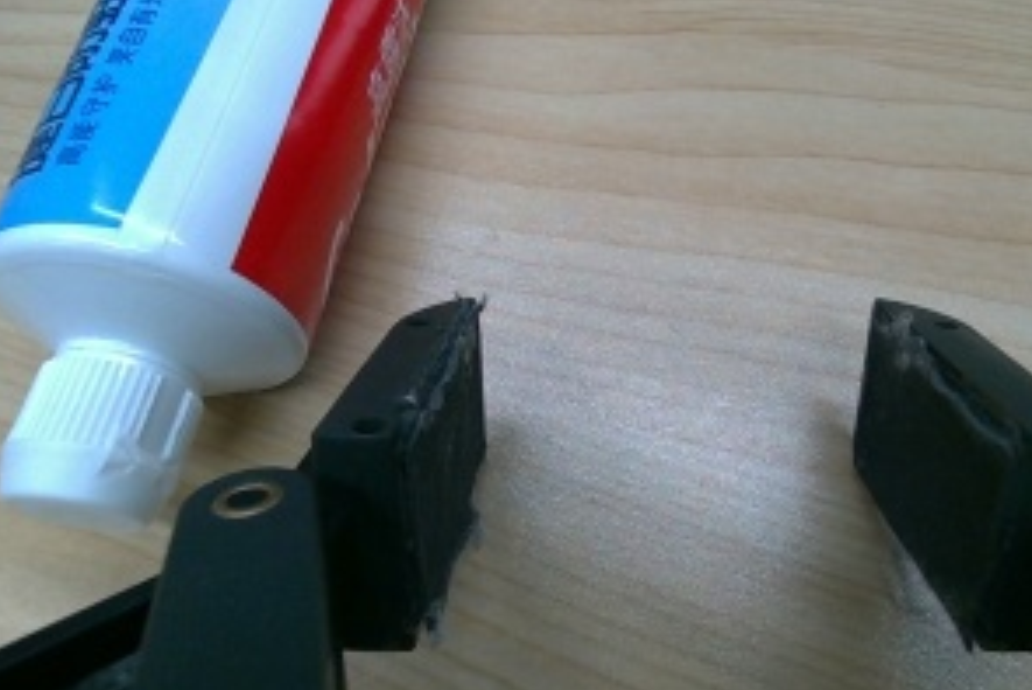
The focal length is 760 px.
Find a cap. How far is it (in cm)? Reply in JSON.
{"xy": [110, 415], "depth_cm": 8.4}
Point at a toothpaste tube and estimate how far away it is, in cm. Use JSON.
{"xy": [173, 225], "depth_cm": 8.5}
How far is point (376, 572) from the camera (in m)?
0.069
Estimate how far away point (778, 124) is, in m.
0.140
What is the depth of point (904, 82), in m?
0.145
